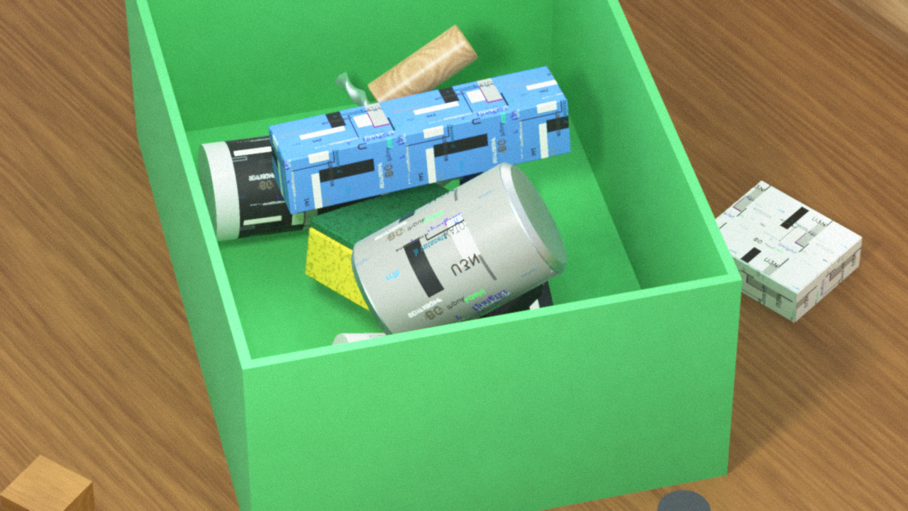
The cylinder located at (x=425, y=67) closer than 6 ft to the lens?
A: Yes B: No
B
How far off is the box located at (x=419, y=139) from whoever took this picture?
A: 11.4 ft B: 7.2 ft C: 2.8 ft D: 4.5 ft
B
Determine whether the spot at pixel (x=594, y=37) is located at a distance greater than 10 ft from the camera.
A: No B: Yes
A
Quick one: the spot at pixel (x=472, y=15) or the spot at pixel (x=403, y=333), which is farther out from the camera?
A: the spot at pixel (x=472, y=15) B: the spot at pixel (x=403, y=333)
A
